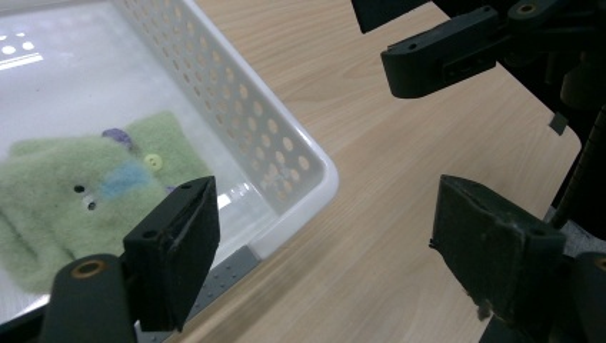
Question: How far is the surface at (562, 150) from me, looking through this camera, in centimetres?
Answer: 41 centimetres

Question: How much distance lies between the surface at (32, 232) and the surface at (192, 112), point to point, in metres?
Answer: 0.14 metres

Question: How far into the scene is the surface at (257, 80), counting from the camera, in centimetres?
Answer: 18 centimetres

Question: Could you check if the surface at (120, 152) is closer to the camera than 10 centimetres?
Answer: no

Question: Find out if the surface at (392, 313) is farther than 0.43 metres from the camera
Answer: no

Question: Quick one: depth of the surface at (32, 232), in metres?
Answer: 0.14 metres

